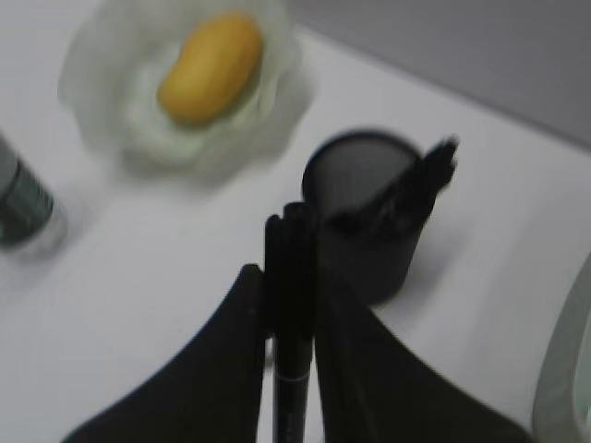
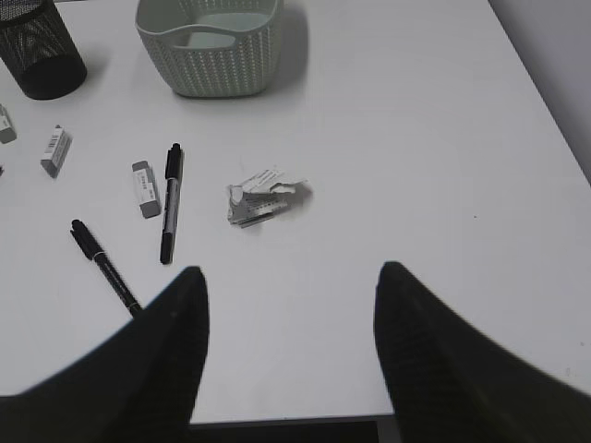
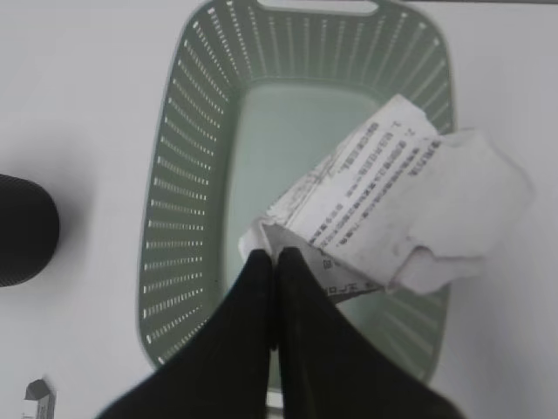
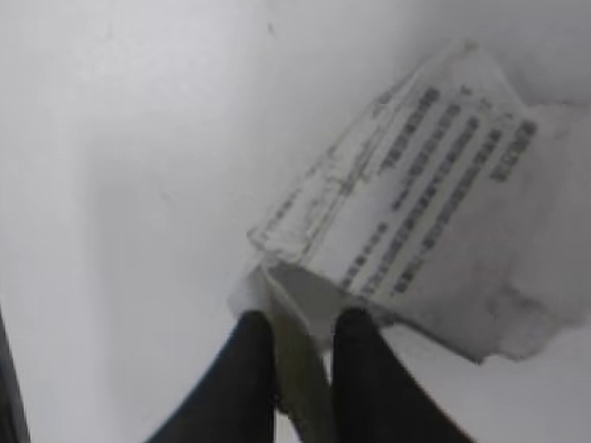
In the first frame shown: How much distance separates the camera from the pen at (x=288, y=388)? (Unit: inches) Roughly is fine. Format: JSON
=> {"value_in": 5}
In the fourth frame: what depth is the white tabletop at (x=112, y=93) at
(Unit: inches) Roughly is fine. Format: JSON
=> {"value_in": 5}
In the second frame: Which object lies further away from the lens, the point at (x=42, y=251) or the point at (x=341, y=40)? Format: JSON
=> {"value": "point at (x=341, y=40)"}
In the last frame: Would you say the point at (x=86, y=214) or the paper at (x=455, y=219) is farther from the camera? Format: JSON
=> {"value": "point at (x=86, y=214)"}
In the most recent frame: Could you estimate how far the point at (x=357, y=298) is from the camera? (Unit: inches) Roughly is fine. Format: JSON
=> {"value_in": 4}
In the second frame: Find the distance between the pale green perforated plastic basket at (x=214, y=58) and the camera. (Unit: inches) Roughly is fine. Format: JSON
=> {"value_in": 18}
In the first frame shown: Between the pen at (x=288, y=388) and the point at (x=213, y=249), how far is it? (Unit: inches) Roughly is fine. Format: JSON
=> {"value_in": 10}
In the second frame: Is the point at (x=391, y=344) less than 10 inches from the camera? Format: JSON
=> {"value": true}
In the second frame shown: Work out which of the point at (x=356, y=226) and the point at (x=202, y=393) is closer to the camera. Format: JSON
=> {"value": "point at (x=202, y=393)"}
